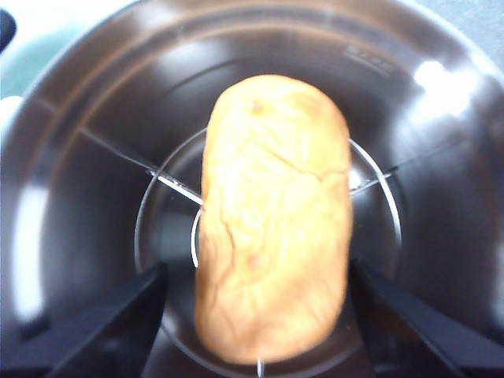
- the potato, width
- Approximately 4.5 cm
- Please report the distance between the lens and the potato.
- Approximately 9.9 cm
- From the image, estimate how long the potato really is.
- Approximately 8.4 cm
